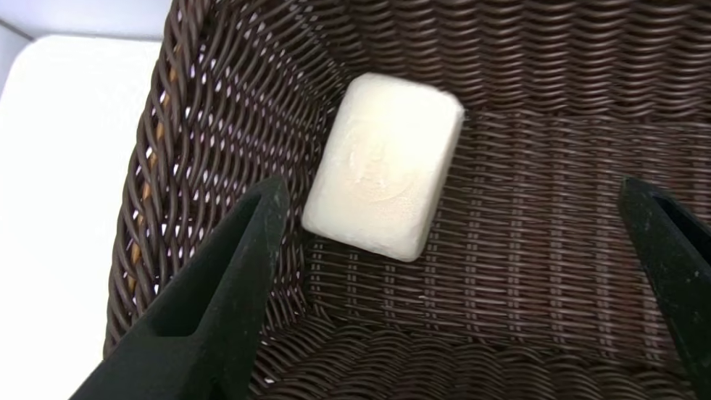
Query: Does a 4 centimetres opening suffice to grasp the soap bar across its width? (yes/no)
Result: no
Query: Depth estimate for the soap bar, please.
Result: approx. 23.5 centimetres
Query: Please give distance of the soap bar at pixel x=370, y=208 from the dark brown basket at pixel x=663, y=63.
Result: approx. 15.1 centimetres
